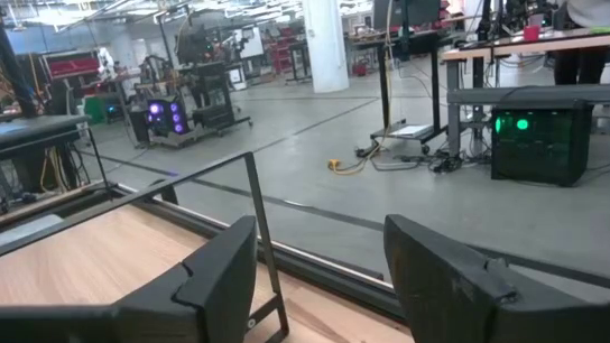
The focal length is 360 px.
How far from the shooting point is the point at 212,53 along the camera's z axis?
4954 mm

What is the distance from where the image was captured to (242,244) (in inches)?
3.29

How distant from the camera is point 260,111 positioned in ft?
18.929

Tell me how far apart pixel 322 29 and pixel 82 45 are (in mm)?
3419

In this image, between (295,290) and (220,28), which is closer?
(295,290)

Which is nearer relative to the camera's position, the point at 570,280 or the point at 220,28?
the point at 570,280

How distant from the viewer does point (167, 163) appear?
4.079m

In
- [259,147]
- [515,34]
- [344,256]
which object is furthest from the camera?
[259,147]

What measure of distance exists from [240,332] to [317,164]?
335.7cm

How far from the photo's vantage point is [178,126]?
15.411 ft

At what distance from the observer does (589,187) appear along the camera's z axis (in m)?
2.228

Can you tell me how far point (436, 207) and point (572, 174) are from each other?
831mm

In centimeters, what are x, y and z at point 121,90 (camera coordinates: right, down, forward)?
(-244.7, -108.4, 467.6)

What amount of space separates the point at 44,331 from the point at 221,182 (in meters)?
3.439

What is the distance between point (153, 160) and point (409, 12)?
3201 mm

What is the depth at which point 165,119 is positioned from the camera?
15.566 feet

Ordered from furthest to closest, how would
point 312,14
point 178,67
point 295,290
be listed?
point 312,14 > point 178,67 > point 295,290

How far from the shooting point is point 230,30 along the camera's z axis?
17.391ft

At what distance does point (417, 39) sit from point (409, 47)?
0.272 feet

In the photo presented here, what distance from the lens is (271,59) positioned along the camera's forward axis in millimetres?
5895

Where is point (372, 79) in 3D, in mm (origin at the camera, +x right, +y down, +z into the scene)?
(1232, -1697, 6701)

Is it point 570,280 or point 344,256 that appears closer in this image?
point 570,280

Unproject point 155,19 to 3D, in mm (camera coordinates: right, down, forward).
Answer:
(-2146, -2176, 5026)
